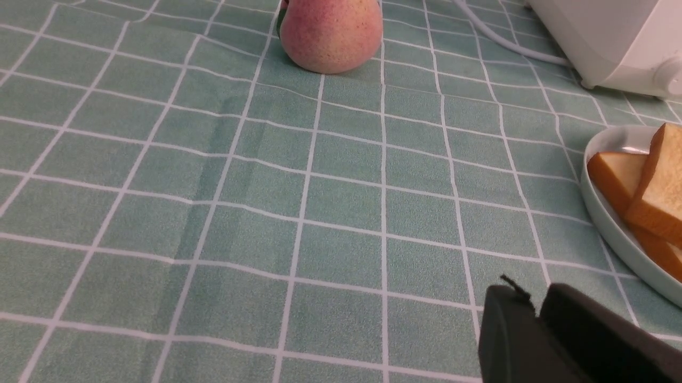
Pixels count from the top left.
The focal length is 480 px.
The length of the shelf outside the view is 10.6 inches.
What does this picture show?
It shows a table covered with a green checked cloth, with a peach-like fruit, a plate of bread slices and part of a white appliance on it.
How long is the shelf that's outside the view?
10.6 inches
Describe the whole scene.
A green cloth with a grid of white lines covers the table, and most of it is empty. A pinkish, peach-like fruit sits at the top, while a pale plate of bread slices is at the right below part of a white appliance with a knob. Dark gripper fingers reach in at the bottom right.
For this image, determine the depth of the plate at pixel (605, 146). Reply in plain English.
The camera is 36.5 cm from the plate at pixel (605, 146).
